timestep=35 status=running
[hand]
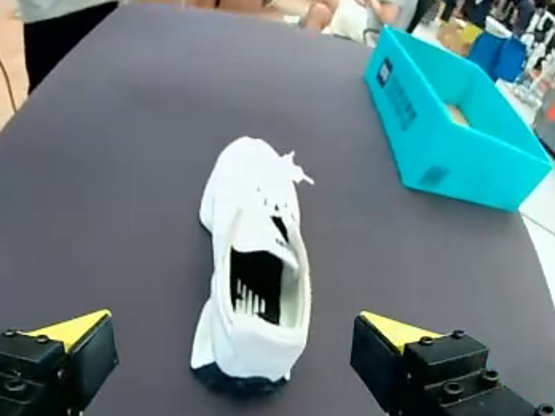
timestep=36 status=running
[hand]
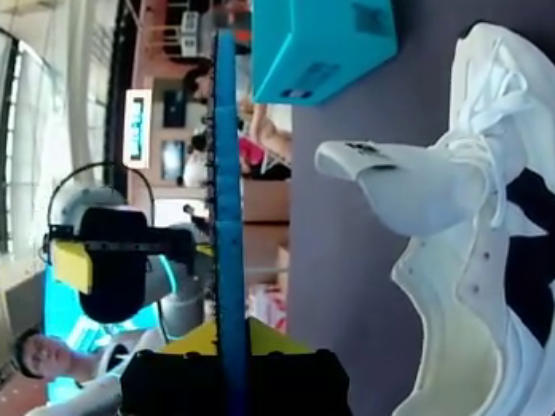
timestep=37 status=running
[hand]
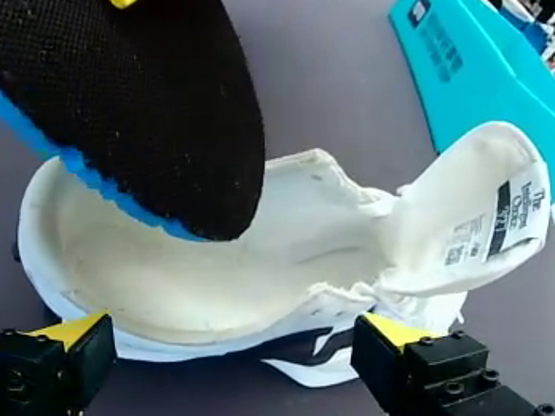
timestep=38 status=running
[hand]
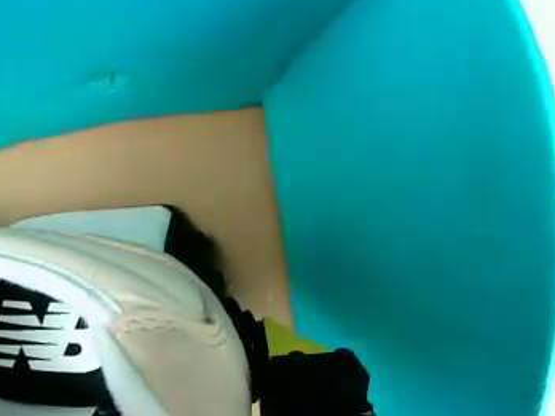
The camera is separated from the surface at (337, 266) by 11.7 centimetres.
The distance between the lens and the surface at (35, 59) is 6.6 centimetres.
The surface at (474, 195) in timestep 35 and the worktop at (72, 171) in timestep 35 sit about 63.8 centimetres from each other.
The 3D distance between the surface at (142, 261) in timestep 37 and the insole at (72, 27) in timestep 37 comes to 11.7 centimetres.
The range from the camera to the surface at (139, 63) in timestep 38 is 8.9 centimetres.
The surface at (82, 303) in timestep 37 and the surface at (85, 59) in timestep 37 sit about 9.2 centimetres from each other.
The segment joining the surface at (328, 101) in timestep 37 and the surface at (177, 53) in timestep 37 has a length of 29.8 centimetres.
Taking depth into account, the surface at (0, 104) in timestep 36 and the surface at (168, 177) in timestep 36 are 344.3 centimetres apart.
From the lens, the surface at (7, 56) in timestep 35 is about 165.5 centimetres away.
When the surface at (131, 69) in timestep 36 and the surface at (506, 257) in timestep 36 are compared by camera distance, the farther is the surface at (131, 69) in timestep 36.
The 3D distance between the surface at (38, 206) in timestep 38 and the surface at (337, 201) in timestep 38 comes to 13.2 centimetres.
